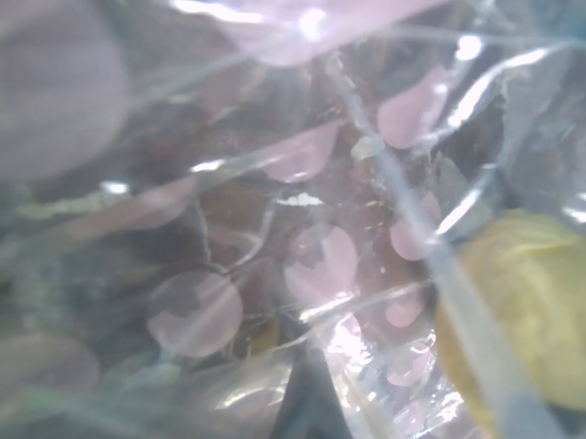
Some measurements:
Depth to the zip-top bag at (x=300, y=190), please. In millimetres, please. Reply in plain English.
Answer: Around 77 mm.
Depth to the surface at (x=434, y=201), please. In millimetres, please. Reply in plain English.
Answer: Around 98 mm.
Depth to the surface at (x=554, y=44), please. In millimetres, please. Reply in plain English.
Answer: Around 92 mm.
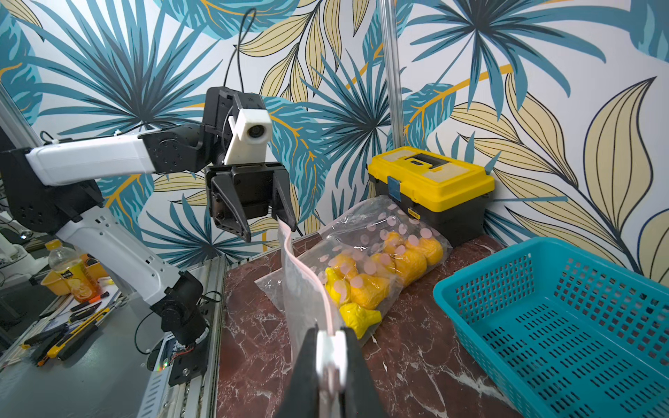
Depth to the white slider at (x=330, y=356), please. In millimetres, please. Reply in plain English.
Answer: Around 78 mm.
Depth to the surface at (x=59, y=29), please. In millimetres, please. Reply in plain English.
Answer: Around 536 mm.
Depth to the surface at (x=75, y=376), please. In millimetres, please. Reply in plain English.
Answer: Around 531 mm.
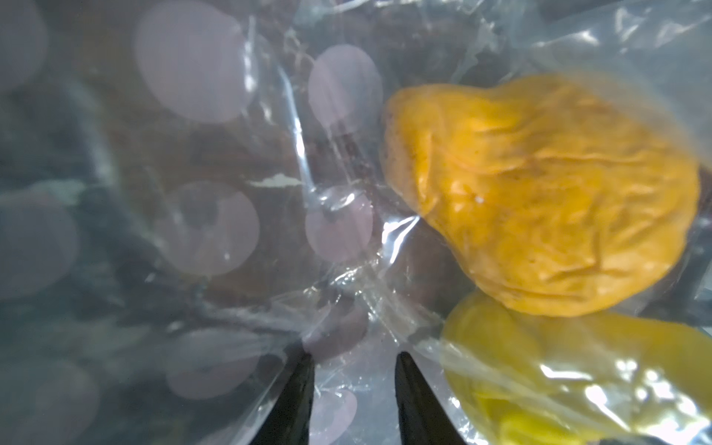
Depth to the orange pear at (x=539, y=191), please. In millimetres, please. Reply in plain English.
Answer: Around 64 mm.
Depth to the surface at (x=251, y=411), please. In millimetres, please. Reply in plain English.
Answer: Around 91 mm.
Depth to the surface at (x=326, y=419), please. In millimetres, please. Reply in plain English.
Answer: Around 107 mm.
